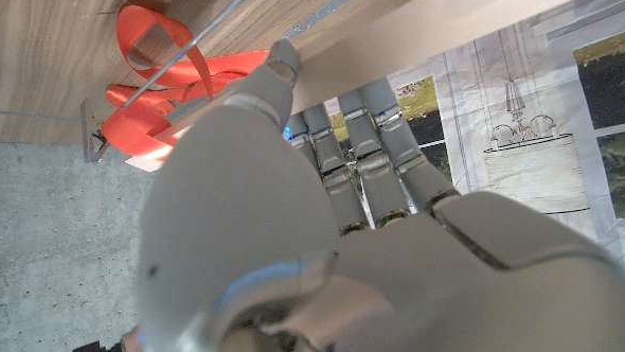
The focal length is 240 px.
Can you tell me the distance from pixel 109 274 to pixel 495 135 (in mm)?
1020

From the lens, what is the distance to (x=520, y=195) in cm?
40.4

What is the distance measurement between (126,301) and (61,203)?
31.7 centimetres

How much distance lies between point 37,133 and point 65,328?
459mm

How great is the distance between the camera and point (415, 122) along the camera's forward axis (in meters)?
0.501

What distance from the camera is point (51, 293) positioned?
1.949 feet

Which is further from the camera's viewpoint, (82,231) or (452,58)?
(82,231)

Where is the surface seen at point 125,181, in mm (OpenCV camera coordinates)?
(-603, 17, 755)

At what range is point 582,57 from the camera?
365 millimetres

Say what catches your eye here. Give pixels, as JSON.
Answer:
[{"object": "stick", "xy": [179, 55]}]

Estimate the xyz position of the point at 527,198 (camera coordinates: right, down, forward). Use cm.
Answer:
(36.1, 3.5, 40.0)

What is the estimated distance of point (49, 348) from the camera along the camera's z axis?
580 millimetres

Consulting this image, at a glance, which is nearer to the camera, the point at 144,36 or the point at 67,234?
the point at 144,36

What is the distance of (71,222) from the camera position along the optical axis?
0.641 meters

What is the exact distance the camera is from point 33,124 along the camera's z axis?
497 millimetres

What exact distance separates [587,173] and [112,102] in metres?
0.775

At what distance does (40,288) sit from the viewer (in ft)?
1.908

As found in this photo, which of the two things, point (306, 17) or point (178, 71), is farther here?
point (178, 71)
